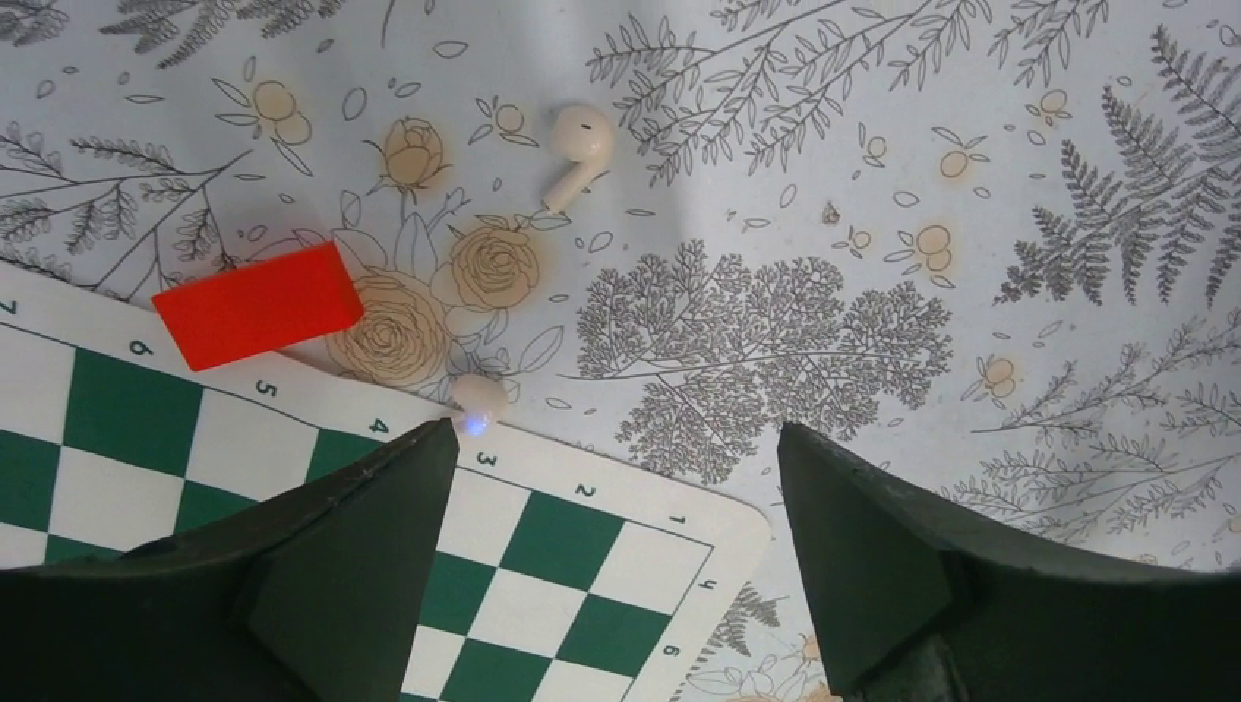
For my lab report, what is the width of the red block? I'd put it at 2.5cm.
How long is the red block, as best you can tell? Best guess, 5.2cm.
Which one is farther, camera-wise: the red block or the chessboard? It would be the chessboard.
